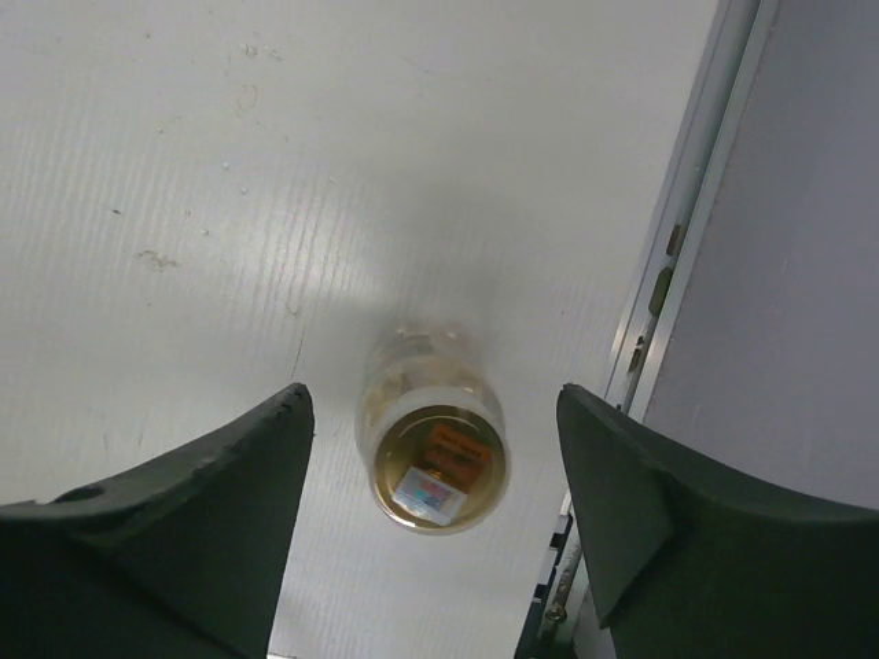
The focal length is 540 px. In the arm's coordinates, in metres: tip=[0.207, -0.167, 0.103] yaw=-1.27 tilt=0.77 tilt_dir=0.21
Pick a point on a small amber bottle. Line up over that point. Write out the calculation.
Small amber bottle: at (431, 459)
Spot straight below the gripper: (434, 391)
Gap right in the picture ≈ -0.001 m
Gap up in the picture ≈ -0.019 m
Picture right, in the arm's axes = (cos(yaw), sin(yaw)) = (cos(-1.27), sin(-1.27)) = (0.296, -0.955)
Picture up, in the arm's axes = (-sin(yaw), cos(yaw)) = (0.955, 0.296)
Move = gap right × picture right + gap up × picture up = -0.001 × (0.296, -0.955) + (-0.019) × (0.955, 0.296) = (-0.018, -0.005) m
New position = tip + move = (0.207, -0.167) + (-0.018, -0.005) = (0.189, -0.172) m
Distance to move = √((-0.018)² + (-0.005)²) = 0.019 m
Lined up to begin with (within 0.02 m)? 0.019 < 0.02, so yes
